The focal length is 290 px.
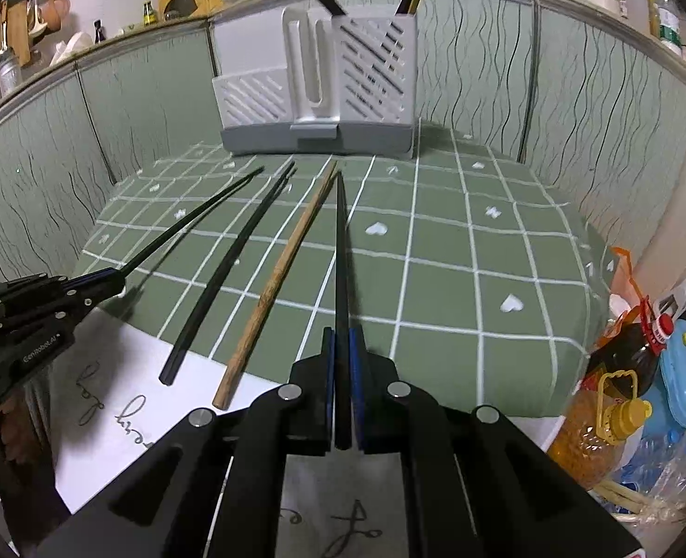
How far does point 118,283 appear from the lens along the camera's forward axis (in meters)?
0.16

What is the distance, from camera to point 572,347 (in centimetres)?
13.2

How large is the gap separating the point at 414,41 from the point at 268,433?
0.31 meters

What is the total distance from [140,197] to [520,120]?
682 mm

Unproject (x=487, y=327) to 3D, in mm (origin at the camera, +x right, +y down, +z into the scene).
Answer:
(83, 28, 149)

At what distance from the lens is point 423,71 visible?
1.555 ft

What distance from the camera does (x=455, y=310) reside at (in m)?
0.16

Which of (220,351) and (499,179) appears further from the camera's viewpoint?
(499,179)

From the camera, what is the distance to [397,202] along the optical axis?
9.17 inches

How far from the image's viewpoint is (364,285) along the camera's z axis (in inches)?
6.92

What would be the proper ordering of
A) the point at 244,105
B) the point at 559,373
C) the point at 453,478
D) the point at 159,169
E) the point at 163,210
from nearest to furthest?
the point at 453,478 → the point at 559,373 → the point at 163,210 → the point at 244,105 → the point at 159,169

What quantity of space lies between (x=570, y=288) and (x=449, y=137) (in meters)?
0.28

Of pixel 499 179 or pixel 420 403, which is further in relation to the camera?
pixel 499 179

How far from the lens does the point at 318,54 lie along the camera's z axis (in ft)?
0.73

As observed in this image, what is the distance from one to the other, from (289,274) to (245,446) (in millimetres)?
135

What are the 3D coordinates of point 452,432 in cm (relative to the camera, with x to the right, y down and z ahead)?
(3.1, 4.4, 6.8)

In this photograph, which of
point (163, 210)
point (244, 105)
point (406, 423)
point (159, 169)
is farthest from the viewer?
point (159, 169)

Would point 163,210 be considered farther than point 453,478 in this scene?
Yes

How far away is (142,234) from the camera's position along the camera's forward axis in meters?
0.23

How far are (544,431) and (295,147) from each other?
13.66 inches

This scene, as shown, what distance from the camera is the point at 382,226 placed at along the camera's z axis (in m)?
0.21

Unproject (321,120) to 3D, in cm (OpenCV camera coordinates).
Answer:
(-2.4, -17.6, 28.4)

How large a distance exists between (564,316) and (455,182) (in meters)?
0.17
